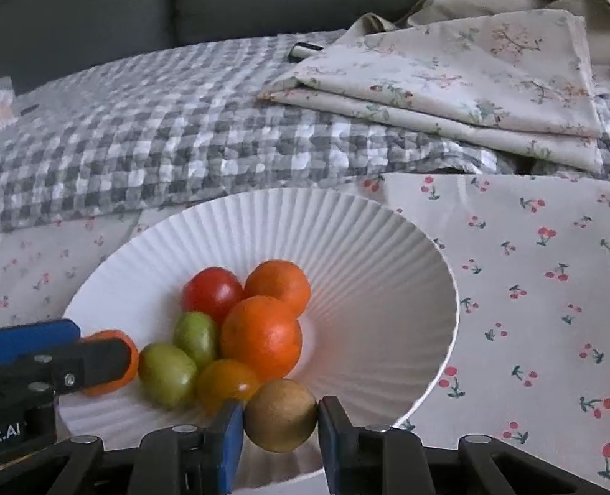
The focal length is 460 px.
**Question:** what is distance between the surface at <85, 191> and the small yellow-orange fruit at <227, 383>
Tell me briefly.
**Answer:** Just about 0.299 metres.

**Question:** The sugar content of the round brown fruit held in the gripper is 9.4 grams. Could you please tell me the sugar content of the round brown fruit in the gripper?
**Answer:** Its sugar content is 9.4 grams.

**Question:** From the camera, how far is the red tomato at <211, 293>? Tell me briefly.
**Answer:** Close to 0.243 metres.

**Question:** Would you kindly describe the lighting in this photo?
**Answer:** Dim, soft and fairly even

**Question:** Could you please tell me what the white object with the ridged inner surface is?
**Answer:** A plate or shallow bowl

**Question:** depth check: the round brown kiwi-like fruit at <282, 415> vs the surface at <373, 481>, which is farther
Answer in a sentence.
**Answer:** The round brown kiwi-like fruit at <282, 415> is deeper.

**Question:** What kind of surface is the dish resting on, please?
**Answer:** A pale cloth with a cherry print

